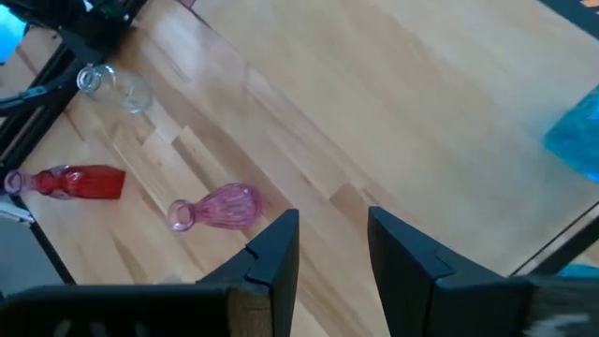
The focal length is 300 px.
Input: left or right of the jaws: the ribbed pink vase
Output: Left.
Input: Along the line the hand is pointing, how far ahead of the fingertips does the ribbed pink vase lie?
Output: 247 millimeters.
